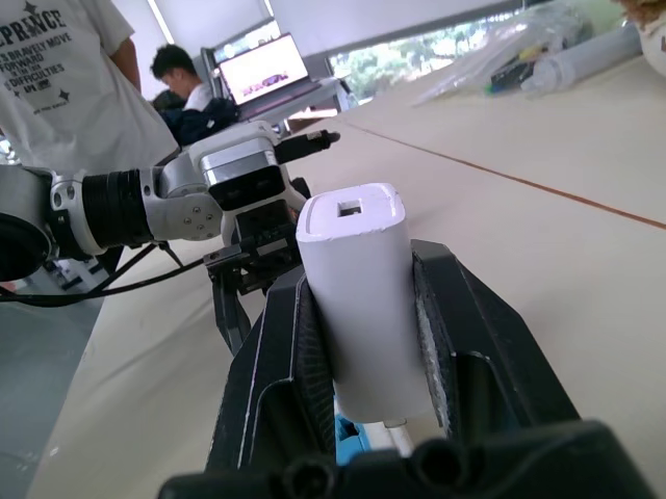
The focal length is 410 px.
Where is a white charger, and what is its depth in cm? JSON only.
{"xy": [352, 236], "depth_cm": 7.7}
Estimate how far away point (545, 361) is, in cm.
6.2
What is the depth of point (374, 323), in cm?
8.1
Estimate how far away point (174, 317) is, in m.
0.370
